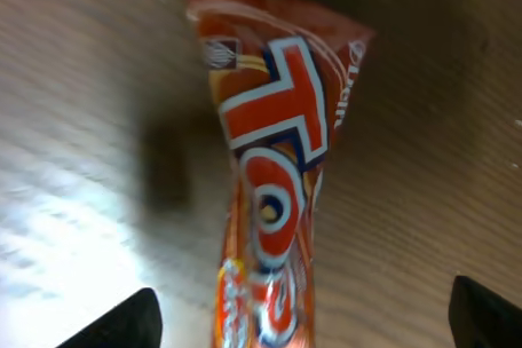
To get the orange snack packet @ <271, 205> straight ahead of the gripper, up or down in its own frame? up
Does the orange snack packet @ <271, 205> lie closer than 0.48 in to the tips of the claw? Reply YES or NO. NO
